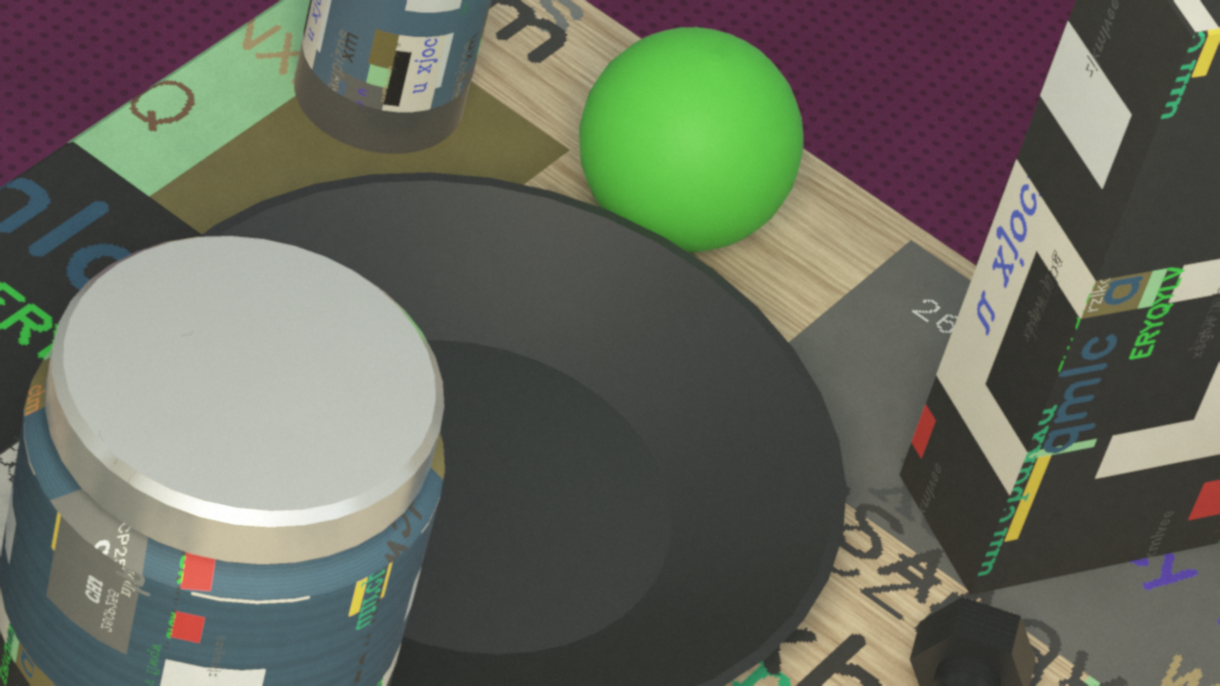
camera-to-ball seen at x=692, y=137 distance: 1.108 m
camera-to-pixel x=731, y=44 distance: 1.124 m
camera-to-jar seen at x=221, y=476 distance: 0.857 m
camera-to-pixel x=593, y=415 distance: 1.096 m
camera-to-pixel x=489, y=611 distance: 1.046 m
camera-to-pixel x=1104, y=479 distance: 1.071 m
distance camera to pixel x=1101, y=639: 1.085 m
